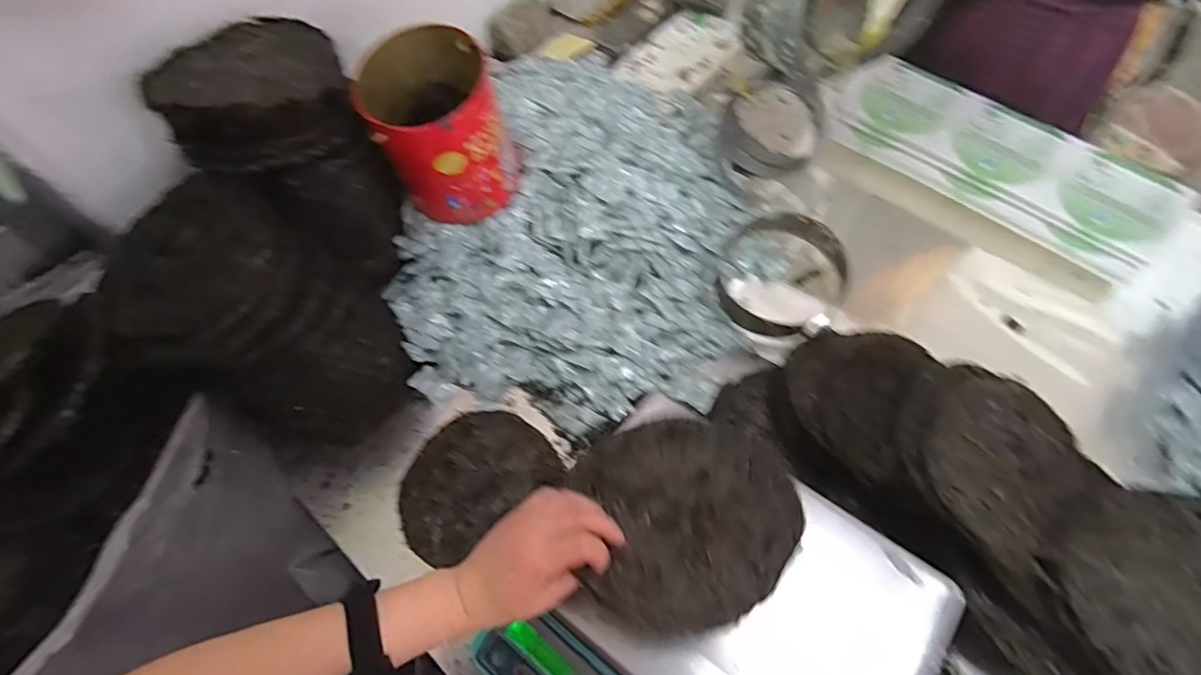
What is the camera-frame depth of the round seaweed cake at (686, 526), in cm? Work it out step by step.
Edges: (567, 483), (795, 483)
Real size parallel to the image plane ≈ 19.0 cm
Size in pixels = 795 - 567 = 228 px
Focal length ≈ 580 px
Depth = focal length · real size / size in pixels = 580 · 19.0 / 228 = 48.3 cm
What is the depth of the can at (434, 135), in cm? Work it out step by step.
Edges: (394, 33), (492, 214)
Real size parallel to the image plane ≈ 26.2 cm
Size in pixels = √((492 - 394)² + (214 - 33)²) = 206 px
Depth = focal length · real size / size in pixels = 580 · 26.2 / 206 = 73.8 cm
